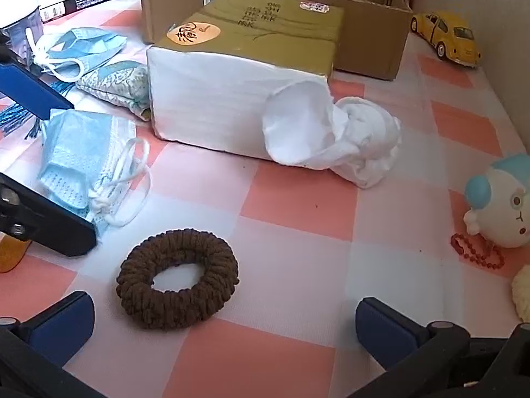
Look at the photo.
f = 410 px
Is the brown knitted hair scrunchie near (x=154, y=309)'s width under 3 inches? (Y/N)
Y
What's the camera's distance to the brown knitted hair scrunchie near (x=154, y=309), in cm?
14.2 centimeters
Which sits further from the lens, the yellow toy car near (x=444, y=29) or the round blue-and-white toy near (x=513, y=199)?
the yellow toy car
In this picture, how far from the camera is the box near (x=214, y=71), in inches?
7.8 inches
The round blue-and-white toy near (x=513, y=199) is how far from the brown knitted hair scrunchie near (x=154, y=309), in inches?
6.6 inches
